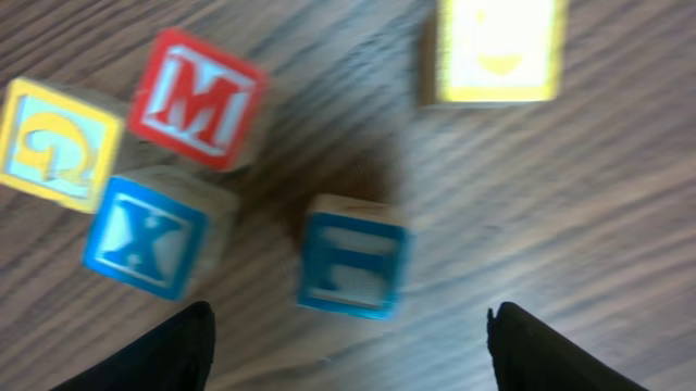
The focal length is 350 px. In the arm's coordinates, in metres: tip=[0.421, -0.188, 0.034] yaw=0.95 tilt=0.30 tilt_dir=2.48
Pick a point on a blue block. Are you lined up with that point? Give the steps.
Blue block: at (350, 261)
Spot straight below the gripper: (346, 302)
Error right in the picture ≈ 0.002 m
Error up in the picture ≈ 0.013 m
Picture right, in the arm's axes = (cos(yaw), sin(yaw)) = (cos(0.95), sin(0.95)) = (0.582, 0.813)
Picture up, in the arm's axes = (-sin(yaw), cos(yaw)) = (-0.813, 0.582)
Move = error right × picture right + error up × picture up = 0.002 × (0.582, 0.813) + 0.013 × (-0.813, 0.582) = (-0.009, 0.009) m
Target = tip + move = (0.421, -0.188) + (-0.009, 0.009) = (0.412, -0.179) m
Length of the move = √((-0.009)² + 0.009²) = 0.013 m
Lined up (within 0.02 m)? 0.013 < 0.02, so yes
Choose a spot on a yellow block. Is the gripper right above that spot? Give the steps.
Yellow block: at (500, 49)
Spot straight below the gripper: (346, 302)
Error right in the picture ≈ 0.041 m
Error up in the picture ≈ 0.073 m
Picture right, in the arm's axes = (cos(yaw), sin(yaw)) = (cos(0.95), sin(0.95)) = (0.582, 0.813)
Picture up, in the arm's axes = (-sin(yaw), cos(yaw)) = (-0.813, 0.582)
Move = error right × picture right + error up × picture up = 0.041 × (0.582, 0.813) + 0.073 × (-0.813, 0.582) = (-0.035, 0.076) m
Target = tip + move = (0.421, -0.188) + (-0.035, 0.076) = (0.386, -0.112) m
Length of the move = √((-0.035)² + 0.076²) = 0.084 m
Lined up (within 0.02 m)? 0.084 ≥ 0.02, so no
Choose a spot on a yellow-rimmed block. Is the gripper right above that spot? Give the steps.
Yellow-rimmed block: at (60, 142)
Spot straight below the gripper: (346, 302)
Error right in the picture ≈ -0.080 m
Error up in the picture ≈ 0.046 m
Picture right, in the arm's axes = (cos(yaw), sin(yaw)) = (cos(0.95), sin(0.95)) = (0.582, 0.813)
Picture up, in the arm's axes = (-sin(yaw), cos(yaw)) = (-0.813, 0.582)
Move = error right × picture right + error up × picture up = -0.080 × (0.582, 0.813) + 0.046 × (-0.813, 0.582) = (-0.084, -0.038) m
Target = tip + move = (0.421, -0.188) + (-0.084, -0.038) = (0.337, -0.226) m
Length of the move = √((-0.084)² + (-0.038)²) = 0.092 m
Lined up (within 0.02 m)? 0.092 ≥ 0.02, so no
